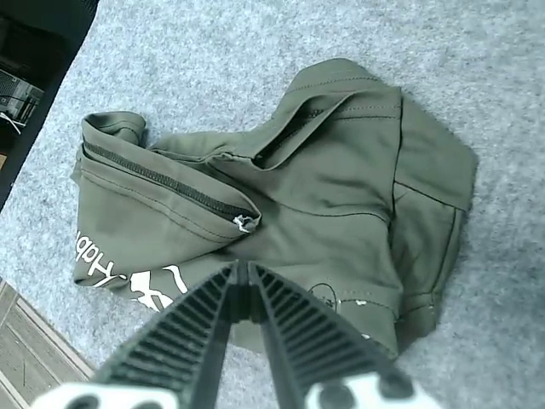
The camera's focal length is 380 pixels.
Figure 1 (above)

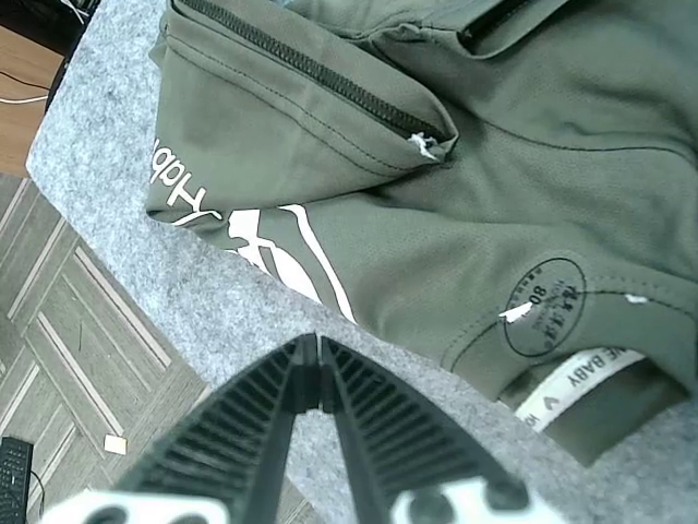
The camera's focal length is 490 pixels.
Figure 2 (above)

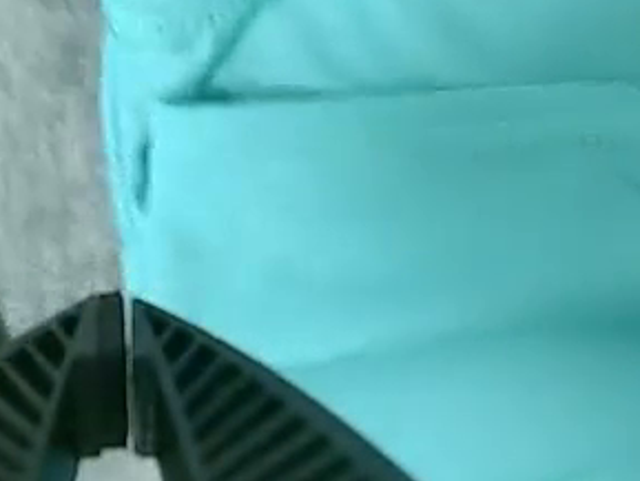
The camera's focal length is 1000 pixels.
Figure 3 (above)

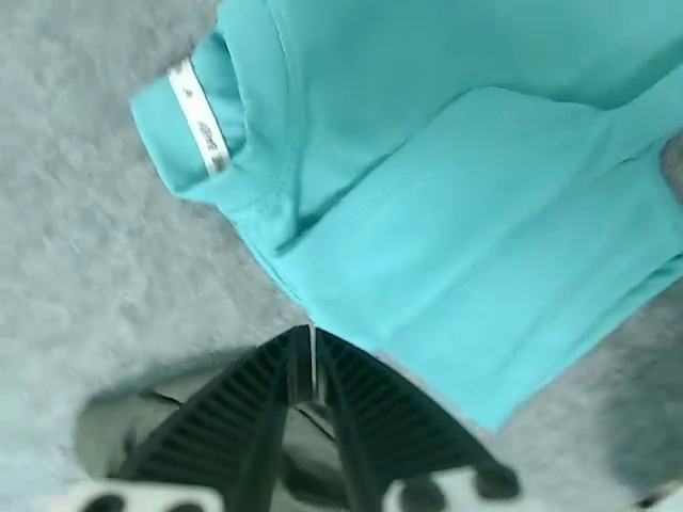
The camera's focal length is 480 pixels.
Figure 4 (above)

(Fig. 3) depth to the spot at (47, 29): 9.6 inches
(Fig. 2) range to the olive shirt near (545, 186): 7.0 inches
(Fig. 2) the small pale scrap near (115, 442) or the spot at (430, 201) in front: the spot at (430, 201)
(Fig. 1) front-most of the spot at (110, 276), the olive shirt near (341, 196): the olive shirt near (341, 196)
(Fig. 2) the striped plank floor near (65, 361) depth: 51.2 inches
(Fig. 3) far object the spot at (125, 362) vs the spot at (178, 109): the spot at (178, 109)
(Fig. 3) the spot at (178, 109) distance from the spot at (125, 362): 4.2 inches
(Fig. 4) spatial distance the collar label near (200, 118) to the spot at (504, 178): 4.9 inches
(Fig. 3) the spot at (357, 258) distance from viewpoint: 8.7 inches
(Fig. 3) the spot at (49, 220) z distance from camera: 9.5 inches
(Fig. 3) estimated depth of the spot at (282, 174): 8.7 inches
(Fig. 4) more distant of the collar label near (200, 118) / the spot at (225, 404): the collar label near (200, 118)
